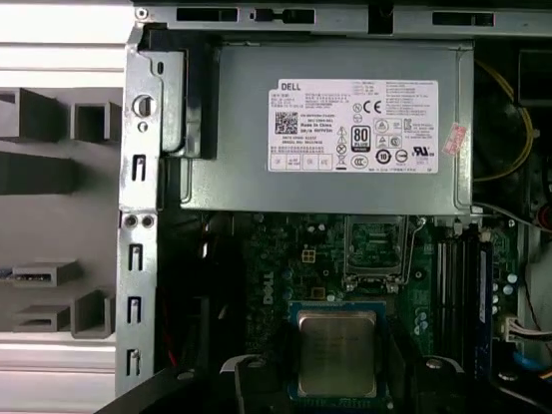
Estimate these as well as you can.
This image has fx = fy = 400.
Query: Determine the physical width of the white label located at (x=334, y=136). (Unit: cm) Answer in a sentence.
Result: A grasp on the white label located at (x=334, y=136) requires a jaw opening of about 4.2 centimeters.
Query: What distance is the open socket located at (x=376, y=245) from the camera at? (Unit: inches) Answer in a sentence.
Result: In this image, the depth of the open socket located at (x=376, y=245) is roughly 12.6 inches.
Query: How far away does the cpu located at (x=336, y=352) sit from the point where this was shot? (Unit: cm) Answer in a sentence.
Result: Relative to the camera, the cpu located at (x=336, y=352) sits at a depth of 14.6 centimeters.
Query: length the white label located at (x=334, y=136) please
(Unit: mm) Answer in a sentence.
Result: The span of the white label located at (x=334, y=136) along its longest direction is 77 millimeters.
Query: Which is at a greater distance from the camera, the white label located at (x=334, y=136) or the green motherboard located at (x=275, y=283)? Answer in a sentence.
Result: Comparing the white label located at (x=334, y=136) with the green motherboard located at (x=275, y=283), the object at greater depth is the green motherboard.
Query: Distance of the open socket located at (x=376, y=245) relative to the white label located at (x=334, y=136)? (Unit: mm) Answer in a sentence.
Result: Measured point to point, the white label located at (x=334, y=136) and the open socket located at (x=376, y=245) are 163 millimeters apart.
